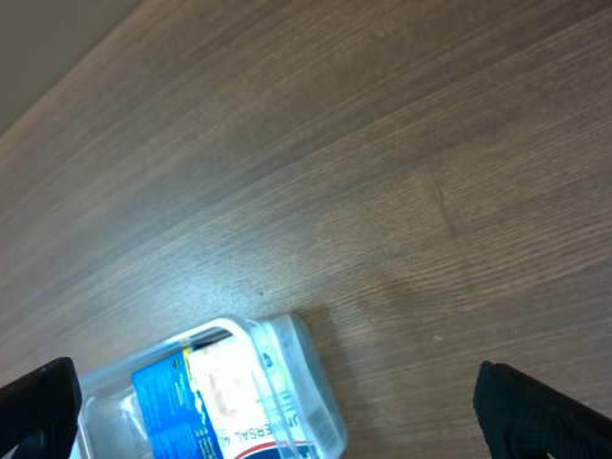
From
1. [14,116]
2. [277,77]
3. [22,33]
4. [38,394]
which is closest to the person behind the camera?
[38,394]

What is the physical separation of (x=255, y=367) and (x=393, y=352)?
9.8 centimetres

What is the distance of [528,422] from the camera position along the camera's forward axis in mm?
79

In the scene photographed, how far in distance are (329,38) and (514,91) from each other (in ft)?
0.46

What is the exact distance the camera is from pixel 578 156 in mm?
256

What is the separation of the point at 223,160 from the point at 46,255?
0.27m

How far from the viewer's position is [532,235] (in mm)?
265

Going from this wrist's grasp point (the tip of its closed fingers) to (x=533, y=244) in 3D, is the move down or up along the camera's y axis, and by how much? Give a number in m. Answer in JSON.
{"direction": "up", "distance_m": 0.025}

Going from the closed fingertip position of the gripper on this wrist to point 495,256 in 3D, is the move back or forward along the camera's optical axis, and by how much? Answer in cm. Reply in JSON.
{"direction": "forward", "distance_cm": 17.8}

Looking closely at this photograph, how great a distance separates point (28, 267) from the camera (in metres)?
0.48

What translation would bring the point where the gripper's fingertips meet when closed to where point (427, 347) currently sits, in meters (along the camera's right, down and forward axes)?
(0.088, 0.047, 0.194)

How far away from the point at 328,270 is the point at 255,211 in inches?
3.19

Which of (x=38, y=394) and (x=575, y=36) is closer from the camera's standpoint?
(x=38, y=394)

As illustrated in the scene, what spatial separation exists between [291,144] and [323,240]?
0.08m

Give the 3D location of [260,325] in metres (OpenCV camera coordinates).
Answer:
(-0.037, 0.078, 0.334)

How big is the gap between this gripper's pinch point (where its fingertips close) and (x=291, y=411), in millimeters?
215

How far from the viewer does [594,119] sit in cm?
25.3

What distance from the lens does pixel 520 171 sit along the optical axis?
0.27 meters

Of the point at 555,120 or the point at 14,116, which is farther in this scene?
the point at 14,116

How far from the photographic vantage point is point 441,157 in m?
0.29

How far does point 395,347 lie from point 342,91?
19.5 cm

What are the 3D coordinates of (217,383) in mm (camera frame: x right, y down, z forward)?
(-65, 113, 301)

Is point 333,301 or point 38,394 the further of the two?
point 333,301

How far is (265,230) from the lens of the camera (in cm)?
34.4

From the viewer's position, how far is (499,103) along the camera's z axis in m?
0.28

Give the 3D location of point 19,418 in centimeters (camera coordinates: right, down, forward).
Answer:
(-5.1, 3.4, 7.0)

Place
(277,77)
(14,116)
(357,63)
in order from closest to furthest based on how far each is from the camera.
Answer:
(357,63), (277,77), (14,116)
